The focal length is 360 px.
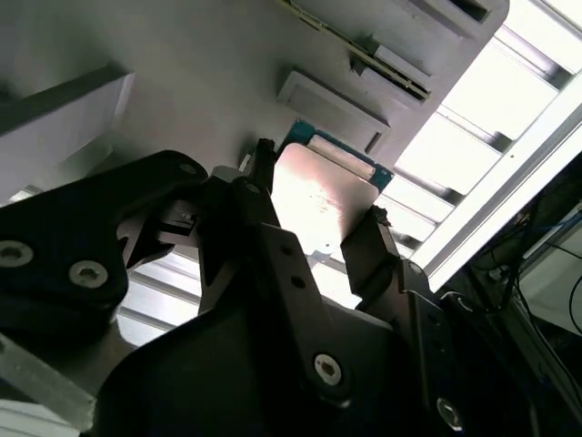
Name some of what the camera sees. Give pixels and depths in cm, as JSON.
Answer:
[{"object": "cpu", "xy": [318, 205], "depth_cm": 14.4}]

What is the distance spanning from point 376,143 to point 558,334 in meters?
1.629

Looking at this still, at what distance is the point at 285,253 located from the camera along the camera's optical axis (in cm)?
8.7

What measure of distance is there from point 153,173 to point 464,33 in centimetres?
14.0

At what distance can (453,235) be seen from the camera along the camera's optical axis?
234mm

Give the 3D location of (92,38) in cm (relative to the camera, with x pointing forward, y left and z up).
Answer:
(17.1, 9.4, 8.5)

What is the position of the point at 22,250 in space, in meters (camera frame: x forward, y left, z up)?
(0.061, 0.046, -0.006)

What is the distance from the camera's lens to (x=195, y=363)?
0.200 feet

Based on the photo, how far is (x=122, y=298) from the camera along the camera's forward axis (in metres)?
0.064

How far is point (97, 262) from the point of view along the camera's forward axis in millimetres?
66

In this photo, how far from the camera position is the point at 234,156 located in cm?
20.1

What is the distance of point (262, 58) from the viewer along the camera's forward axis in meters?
0.174

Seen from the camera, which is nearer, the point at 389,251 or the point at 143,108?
the point at 389,251

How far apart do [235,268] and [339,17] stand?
13.1cm

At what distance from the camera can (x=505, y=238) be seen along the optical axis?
1.110m

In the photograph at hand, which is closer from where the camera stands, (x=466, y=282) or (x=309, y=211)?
(x=309, y=211)

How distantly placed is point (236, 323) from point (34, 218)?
0.143 feet

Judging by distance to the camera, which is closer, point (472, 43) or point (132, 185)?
point (132, 185)
